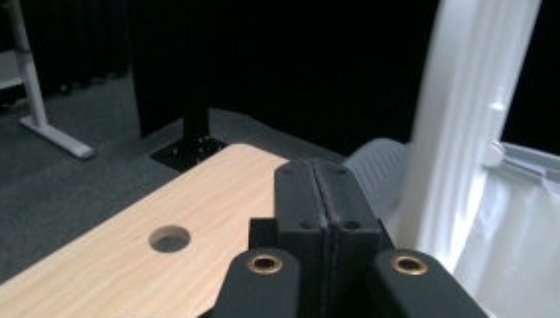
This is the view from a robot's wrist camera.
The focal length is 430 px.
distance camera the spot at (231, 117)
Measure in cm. about 207.0 cm
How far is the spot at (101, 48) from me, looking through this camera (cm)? about 250.1 cm
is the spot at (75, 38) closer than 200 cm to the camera no
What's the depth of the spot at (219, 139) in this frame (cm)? about 190.3 cm
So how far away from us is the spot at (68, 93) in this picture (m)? about 2.426 m
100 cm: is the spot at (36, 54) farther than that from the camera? yes
